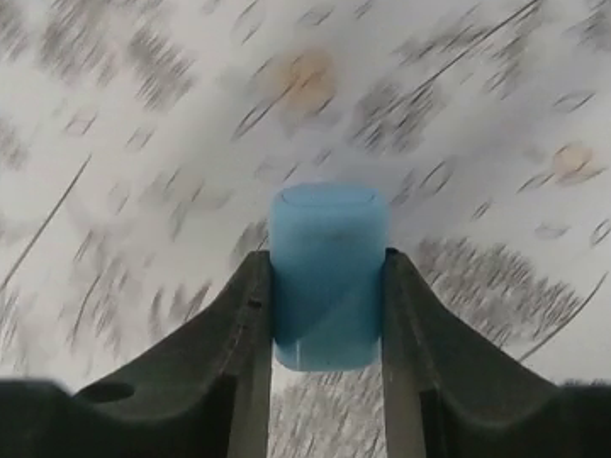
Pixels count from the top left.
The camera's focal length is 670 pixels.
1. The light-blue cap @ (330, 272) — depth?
about 0.132 m
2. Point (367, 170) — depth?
about 0.161 m
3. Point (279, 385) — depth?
about 0.195 m
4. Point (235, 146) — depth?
about 0.162 m
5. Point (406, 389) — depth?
about 0.090 m
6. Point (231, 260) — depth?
about 0.177 m
